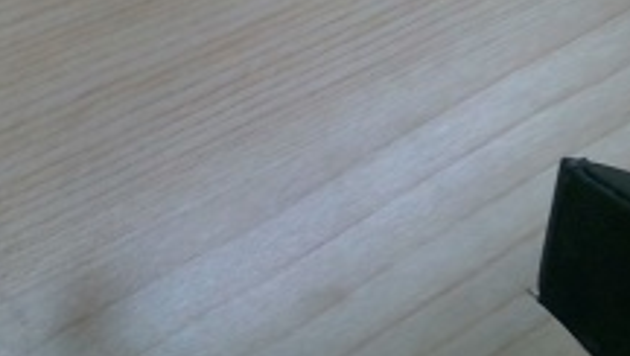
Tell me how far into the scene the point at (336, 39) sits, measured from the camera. 148 millimeters.
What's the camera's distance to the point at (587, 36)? Approximately 154 millimeters.
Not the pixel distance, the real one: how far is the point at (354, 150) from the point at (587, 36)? Around 60 millimeters, point to point.
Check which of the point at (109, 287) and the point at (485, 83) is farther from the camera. The point at (485, 83) is further.
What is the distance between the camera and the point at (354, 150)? The camera is 139 millimeters from the point at (354, 150).
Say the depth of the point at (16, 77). 137 millimeters.
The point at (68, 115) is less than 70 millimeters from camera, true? nope
